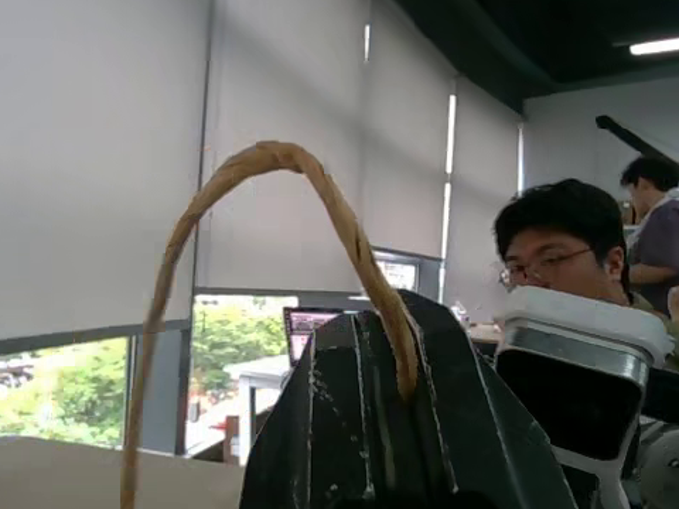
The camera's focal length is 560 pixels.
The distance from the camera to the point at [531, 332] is 16.3 cm.
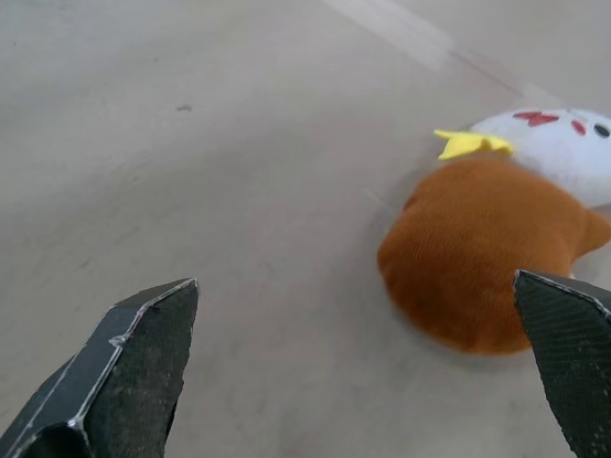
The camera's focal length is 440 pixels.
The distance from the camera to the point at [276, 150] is 23.5 cm.
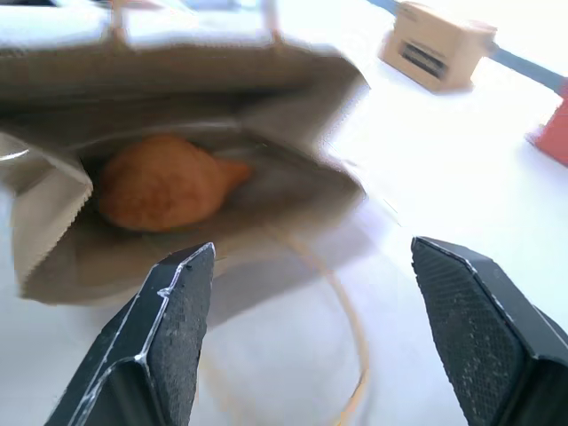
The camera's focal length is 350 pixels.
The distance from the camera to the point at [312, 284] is 21.5 cm.
